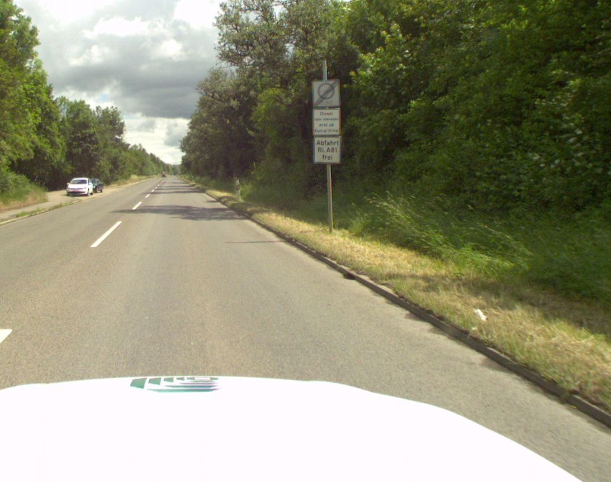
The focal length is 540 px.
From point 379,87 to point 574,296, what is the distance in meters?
10.5

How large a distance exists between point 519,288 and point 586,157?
12.5ft

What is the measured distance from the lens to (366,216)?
15.1 metres

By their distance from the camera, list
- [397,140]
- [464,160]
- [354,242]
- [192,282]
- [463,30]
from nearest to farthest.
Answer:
[192,282], [354,242], [464,160], [463,30], [397,140]

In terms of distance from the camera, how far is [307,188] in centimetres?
2295

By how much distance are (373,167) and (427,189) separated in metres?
5.19

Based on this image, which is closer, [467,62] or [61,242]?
[61,242]

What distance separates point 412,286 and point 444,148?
6.96 meters

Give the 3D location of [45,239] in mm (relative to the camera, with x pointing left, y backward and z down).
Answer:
(6360, -12273, 48)

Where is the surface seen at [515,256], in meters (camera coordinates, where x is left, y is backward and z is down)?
(-2.72, -8.55, 0.14)

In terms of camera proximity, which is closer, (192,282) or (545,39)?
(192,282)

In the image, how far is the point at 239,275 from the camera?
8.18 metres

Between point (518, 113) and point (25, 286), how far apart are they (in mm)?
9995

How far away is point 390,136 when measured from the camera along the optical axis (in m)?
16.4

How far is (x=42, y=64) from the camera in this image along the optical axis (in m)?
27.1

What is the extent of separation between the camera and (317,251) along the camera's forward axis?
1020 cm

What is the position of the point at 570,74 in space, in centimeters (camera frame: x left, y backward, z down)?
(-452, -1088, -301)

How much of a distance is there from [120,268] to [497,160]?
752 centimetres

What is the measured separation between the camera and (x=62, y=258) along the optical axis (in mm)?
9093

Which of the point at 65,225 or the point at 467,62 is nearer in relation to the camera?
the point at 467,62

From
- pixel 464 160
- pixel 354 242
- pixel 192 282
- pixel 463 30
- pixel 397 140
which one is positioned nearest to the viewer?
pixel 192 282

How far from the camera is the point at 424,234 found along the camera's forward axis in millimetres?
10944

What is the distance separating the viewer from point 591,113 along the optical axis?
10.6 m
